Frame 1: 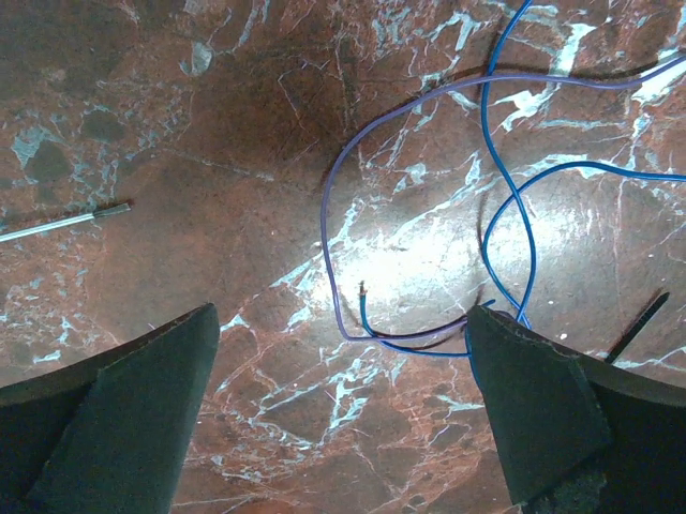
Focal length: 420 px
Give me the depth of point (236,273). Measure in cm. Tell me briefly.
Roughly 18.1 cm.
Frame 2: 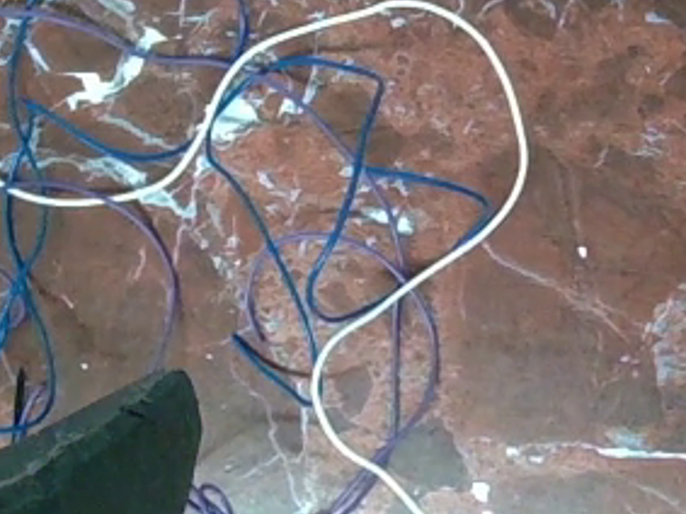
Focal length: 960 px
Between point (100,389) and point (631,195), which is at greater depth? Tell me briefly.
Point (100,389), it's more distant.
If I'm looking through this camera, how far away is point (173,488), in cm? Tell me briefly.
Estimated at 14.8 cm.
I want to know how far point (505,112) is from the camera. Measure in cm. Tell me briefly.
Around 29.0 cm.
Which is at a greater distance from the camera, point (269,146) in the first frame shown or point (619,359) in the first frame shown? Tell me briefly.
Point (619,359) in the first frame shown is deeper.
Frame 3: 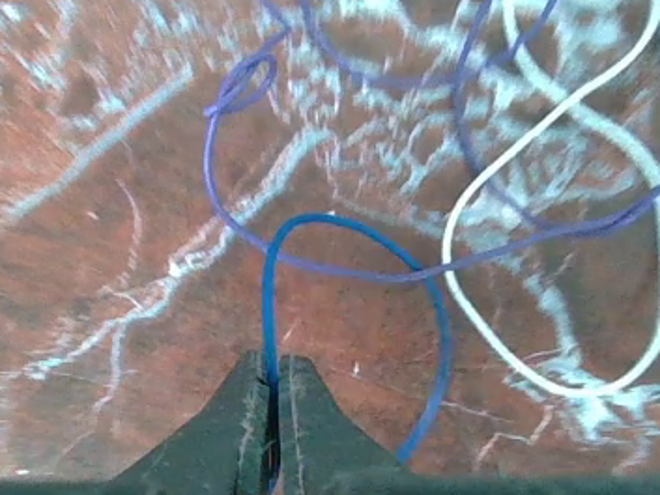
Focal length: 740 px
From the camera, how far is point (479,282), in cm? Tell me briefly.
Approximately 21.0 cm.
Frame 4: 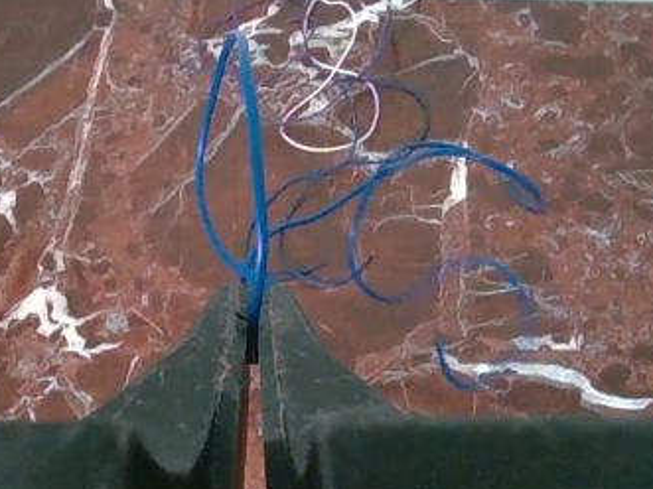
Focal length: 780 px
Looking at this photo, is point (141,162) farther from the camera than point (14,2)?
no
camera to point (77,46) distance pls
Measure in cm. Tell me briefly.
That's 62.3 cm.
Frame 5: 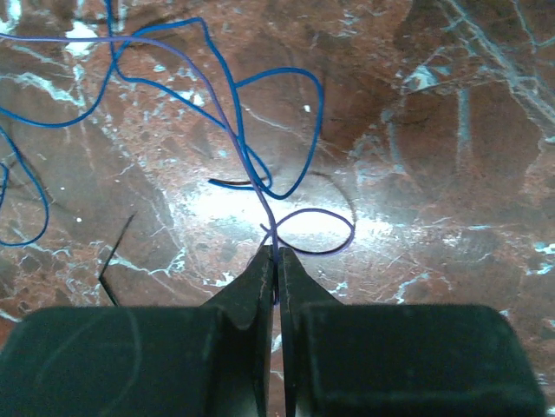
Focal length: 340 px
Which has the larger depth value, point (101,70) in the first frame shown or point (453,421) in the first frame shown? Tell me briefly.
Point (453,421) in the first frame shown is deeper.
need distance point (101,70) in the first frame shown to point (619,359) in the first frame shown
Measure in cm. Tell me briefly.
Somewhere around 27.1 cm.
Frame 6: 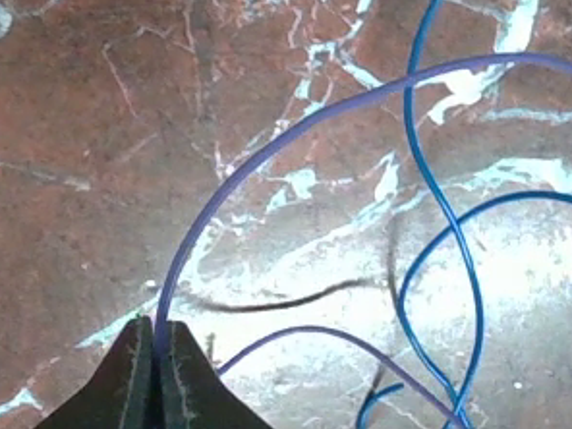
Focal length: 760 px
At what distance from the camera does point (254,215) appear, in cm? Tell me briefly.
Looks like 20.5 cm.
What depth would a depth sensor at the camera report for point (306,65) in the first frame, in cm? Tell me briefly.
Roughly 14.3 cm from the viewpoint.
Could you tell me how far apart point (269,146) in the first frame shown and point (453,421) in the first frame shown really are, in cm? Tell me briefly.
My estimate is 18.2 cm.
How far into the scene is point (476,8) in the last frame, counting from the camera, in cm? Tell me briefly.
Maybe 19.4 cm.
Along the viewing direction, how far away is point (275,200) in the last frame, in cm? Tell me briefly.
20.4 cm or so.
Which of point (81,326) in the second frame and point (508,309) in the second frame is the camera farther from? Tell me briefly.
Farther: point (81,326) in the second frame
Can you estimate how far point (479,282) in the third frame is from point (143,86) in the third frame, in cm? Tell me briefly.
Around 10.9 cm, point to point.
